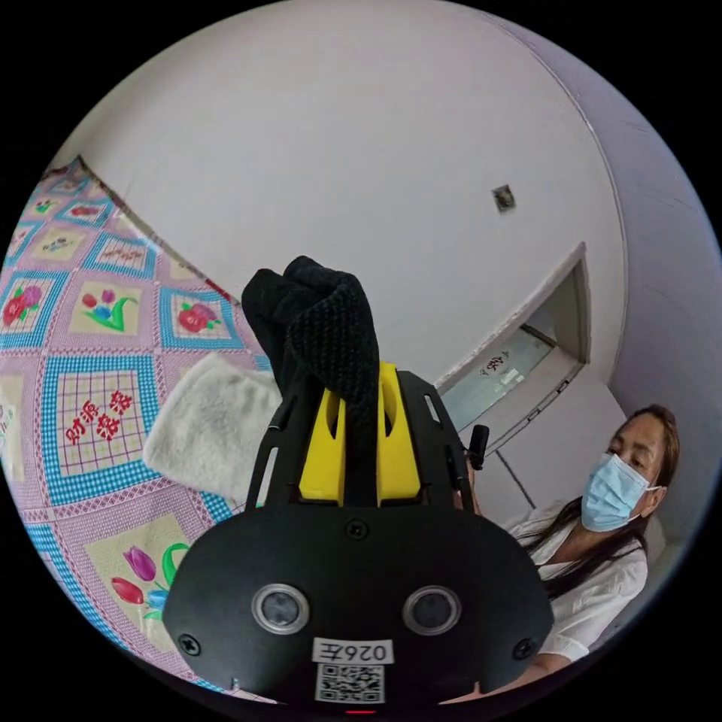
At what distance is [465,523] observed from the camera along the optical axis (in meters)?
0.05

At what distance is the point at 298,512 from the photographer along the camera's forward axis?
0.161 feet

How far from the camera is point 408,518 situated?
48mm

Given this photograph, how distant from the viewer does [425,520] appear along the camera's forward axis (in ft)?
0.16

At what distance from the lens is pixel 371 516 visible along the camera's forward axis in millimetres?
49
